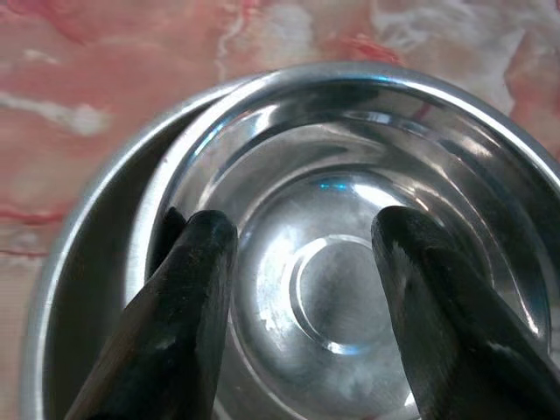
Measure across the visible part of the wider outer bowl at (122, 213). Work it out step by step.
Physical span ≈ 10.6 cm
Edge pixels: (20, 401), (183, 102)
Span in the image = √((183 - 20)² + (401 - 102)²) = 341 px
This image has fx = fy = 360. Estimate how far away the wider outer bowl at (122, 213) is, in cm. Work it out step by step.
Distance = focal length · physical span / span in the image = 360 · 10.6 / 341 = 11.2 cm
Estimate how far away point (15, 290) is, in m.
0.13
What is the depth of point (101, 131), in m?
0.16
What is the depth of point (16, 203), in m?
0.14
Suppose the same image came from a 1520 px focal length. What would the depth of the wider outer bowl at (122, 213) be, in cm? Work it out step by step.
Distance = focal length · physical span / span in the image = 1520 · 10.6 / 341 = 47.2 cm
